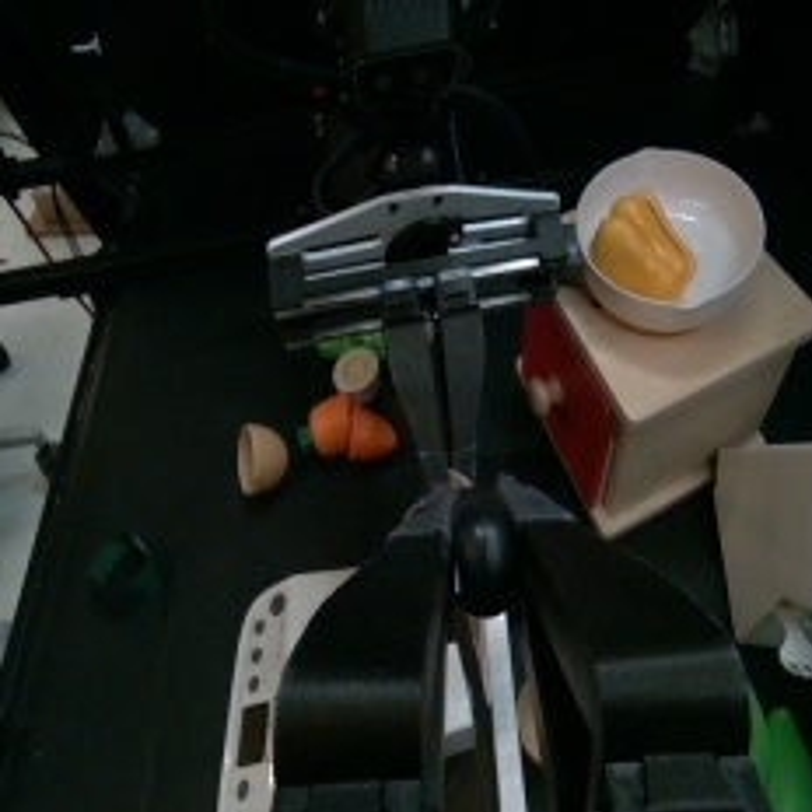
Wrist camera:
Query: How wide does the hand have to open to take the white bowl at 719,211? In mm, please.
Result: About 114 mm, judging by the image.
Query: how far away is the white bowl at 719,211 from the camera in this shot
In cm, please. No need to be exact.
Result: The depth is 37 cm.
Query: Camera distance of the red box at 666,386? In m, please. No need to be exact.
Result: Approximately 0.33 m.
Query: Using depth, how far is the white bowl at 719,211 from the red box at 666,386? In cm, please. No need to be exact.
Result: Roughly 11 cm in a straight line.
